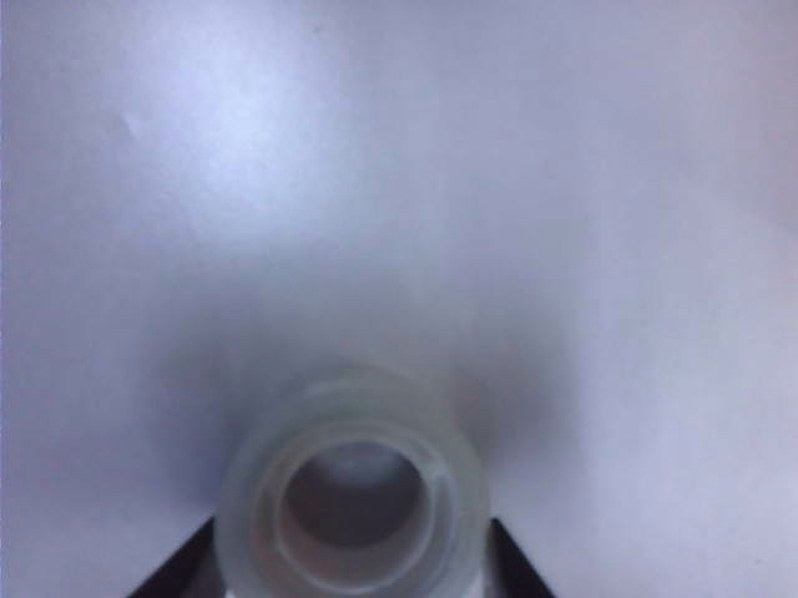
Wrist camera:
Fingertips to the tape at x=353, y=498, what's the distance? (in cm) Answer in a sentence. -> The distance from the fingertips to the tape at x=353, y=498 is 1.3 cm.
